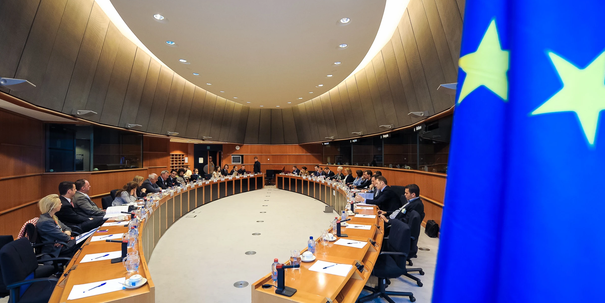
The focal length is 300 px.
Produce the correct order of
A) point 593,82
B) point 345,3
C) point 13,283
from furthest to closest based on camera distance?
point 345,3, point 13,283, point 593,82

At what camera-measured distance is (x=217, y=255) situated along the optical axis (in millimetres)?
5242

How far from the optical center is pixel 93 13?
5.79 meters

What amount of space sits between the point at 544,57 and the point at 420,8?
234 inches

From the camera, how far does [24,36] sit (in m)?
4.24

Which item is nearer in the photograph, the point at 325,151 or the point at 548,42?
the point at 548,42

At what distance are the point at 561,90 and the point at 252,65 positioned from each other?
6.77 m

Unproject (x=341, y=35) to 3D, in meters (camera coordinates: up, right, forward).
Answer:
(2.02, 0.67, 5.14)

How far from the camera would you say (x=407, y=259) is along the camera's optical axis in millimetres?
4604

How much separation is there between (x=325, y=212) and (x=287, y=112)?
28.8 feet

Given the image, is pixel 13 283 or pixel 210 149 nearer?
pixel 13 283

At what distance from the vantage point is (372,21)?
15.4 feet

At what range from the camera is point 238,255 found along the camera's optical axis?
527cm

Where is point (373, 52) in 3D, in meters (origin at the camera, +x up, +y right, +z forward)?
(2.87, 2.05, 8.62)

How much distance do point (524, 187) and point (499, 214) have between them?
8 cm

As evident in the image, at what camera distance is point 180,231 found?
6.87 metres

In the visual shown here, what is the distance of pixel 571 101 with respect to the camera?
1.55 feet

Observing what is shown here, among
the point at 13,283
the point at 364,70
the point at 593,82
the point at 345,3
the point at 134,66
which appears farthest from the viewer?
the point at 364,70

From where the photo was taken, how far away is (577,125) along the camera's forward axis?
0.46 m

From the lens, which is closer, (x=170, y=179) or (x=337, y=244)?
(x=337, y=244)

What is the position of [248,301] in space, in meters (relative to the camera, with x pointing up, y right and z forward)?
(-1.81, -0.66, 3.60)

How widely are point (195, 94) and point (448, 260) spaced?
12.6 m

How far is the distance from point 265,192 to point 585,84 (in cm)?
1389
